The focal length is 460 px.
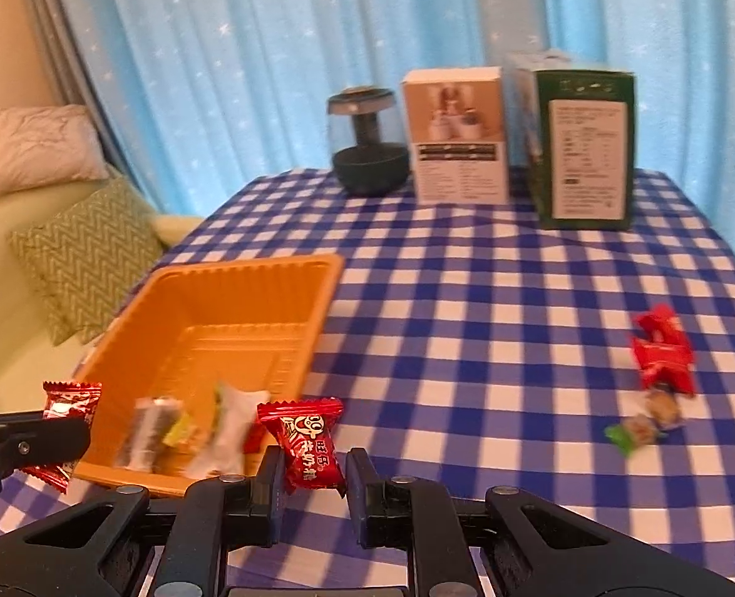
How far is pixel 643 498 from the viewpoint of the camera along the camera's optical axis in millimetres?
260

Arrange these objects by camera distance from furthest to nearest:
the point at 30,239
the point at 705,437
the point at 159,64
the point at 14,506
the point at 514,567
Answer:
the point at 159,64 → the point at 30,239 → the point at 14,506 → the point at 705,437 → the point at 514,567

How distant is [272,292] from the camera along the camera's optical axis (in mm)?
471

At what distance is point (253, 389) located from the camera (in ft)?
1.33

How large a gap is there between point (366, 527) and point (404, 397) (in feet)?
0.96

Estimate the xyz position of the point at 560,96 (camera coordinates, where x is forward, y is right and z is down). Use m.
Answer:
(0.470, 0.224, -0.233)

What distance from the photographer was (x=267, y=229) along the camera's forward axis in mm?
685

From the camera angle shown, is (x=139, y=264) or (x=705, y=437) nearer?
(x=705, y=437)

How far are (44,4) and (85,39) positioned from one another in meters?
0.29

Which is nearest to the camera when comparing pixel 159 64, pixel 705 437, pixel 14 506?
pixel 705 437

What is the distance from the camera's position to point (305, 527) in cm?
28.7

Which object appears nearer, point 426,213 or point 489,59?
point 426,213

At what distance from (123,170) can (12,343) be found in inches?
27.49

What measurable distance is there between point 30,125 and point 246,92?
77.2 centimetres

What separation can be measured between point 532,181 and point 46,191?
131.5cm

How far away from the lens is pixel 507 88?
642 millimetres

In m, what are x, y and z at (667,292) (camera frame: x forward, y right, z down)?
(0.428, 0.322, -0.015)

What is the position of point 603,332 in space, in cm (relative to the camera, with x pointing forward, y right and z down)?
(40.3, 22.4, 2.7)

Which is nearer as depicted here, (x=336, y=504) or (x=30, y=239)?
(x=336, y=504)

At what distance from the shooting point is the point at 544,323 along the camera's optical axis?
425mm

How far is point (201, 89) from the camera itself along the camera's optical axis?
1.15 meters

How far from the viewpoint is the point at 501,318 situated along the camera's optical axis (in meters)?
0.44

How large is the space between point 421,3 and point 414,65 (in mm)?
136
